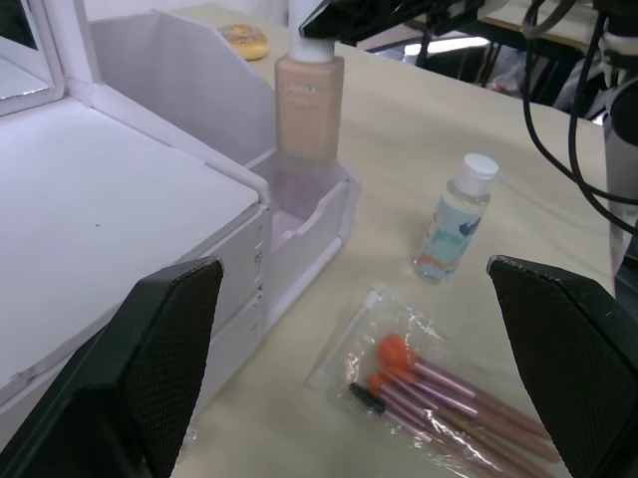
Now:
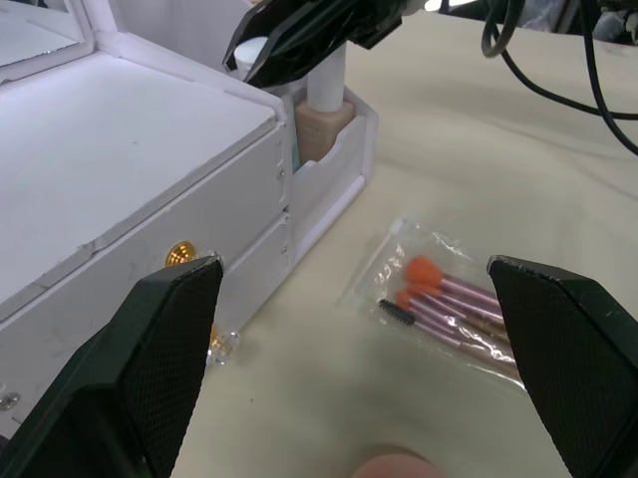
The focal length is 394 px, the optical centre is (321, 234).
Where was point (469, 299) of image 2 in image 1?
[442, 387]
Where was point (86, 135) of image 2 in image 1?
[40, 206]
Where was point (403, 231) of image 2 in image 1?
[378, 305]
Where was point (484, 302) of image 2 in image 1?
[458, 392]
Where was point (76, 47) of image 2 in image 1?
[44, 92]
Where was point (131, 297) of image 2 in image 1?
on the gripper
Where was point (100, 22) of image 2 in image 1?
[74, 70]
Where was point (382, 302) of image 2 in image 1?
[352, 385]
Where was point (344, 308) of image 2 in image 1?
[312, 389]
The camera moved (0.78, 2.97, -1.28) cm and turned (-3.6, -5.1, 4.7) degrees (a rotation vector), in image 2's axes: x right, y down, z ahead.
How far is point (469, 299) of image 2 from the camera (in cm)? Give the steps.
Same point in image 1: (442, 387)
Lens distortion: small
With the camera's turn undone = (442, 387) rotated by (3.6, 5.1, -4.7) degrees = (490, 352)
Parallax in y = 352 - 299 = 53 px
Pixels from centre = 352 - 234 = 118 px
Depth = (focal length * move down - pixels from centre * move ahead) / parallax = (394 * 2.97 - 118 * (-1.28)) / 53 = (1170.18 - (-151.04)) / 53 = 1321.22 / 53 = 24.9 cm
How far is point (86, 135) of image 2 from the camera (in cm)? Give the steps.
Same point in image 1: (40, 206)
Lens distortion: small
With the camera's turn undone = (40, 206) rotated by (3.6, 5.1, -4.7) degrees = (87, 204)
Parallax in y = 204 - 135 = 69 px
Pixels from centre = 204 - 234 = -30 px
Depth = (focal length * move down - pixels from centre * move ahead) / parallax = (394 * 2.97 - (-30) * (-1.28)) / 69 = (1170.18 - 38.4) / 69 = 1131.78 / 69 = 16.4 cm
